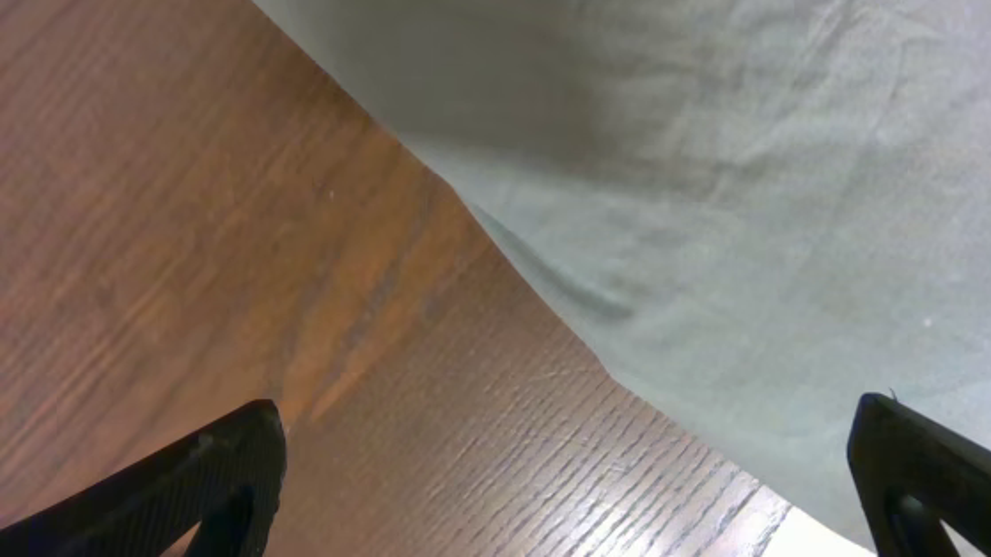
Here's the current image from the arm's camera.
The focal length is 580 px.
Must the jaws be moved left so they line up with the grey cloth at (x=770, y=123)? no
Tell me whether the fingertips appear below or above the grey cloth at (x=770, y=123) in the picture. below
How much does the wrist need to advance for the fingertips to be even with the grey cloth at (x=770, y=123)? 4.4 inches
